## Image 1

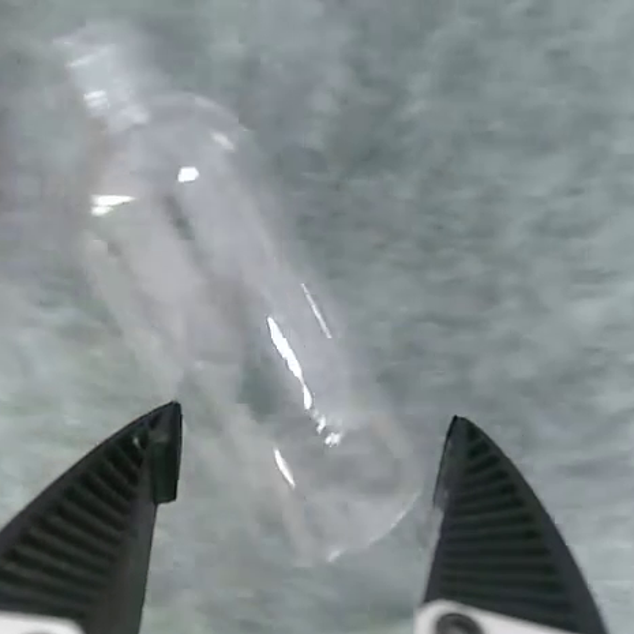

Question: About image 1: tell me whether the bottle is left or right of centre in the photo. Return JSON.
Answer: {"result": "left"}

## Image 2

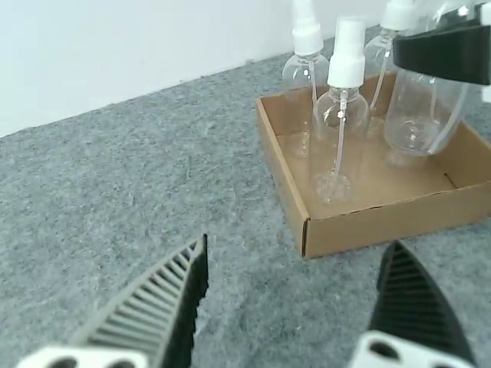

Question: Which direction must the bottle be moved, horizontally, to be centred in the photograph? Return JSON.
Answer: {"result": "left"}

